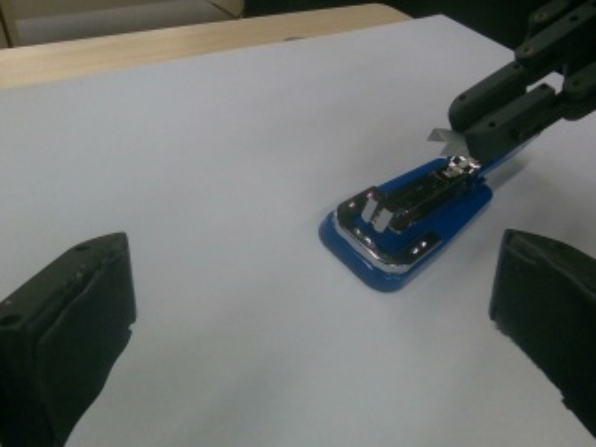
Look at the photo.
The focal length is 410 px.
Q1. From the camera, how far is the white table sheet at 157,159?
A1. 25 cm

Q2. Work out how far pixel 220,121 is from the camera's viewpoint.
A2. 30 cm

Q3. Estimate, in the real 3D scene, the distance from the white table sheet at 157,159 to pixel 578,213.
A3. 31 cm

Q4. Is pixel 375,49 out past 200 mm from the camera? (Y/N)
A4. Y

